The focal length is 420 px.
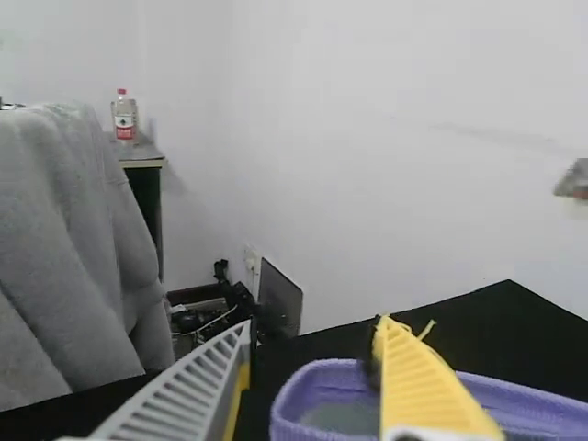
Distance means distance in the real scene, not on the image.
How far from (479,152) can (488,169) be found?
0.030 m

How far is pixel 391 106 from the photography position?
798 millimetres

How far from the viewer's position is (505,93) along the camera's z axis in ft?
1.996

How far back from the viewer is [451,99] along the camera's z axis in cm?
68.5

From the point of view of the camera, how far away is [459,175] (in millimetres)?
699

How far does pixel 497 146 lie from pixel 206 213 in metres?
1.271

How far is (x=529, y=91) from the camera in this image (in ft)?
1.897

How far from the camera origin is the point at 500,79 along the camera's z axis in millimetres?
611

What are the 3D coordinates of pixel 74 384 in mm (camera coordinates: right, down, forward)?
(-196, 158, 394)

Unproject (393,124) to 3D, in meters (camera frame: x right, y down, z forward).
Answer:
(0.210, -0.175, 0.801)

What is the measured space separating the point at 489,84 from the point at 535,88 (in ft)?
0.228

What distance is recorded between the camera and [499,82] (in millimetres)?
613

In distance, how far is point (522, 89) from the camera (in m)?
0.586

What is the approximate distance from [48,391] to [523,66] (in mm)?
683

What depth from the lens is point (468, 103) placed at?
2.170ft

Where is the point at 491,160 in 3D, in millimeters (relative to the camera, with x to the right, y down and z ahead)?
(319, -86, 647)
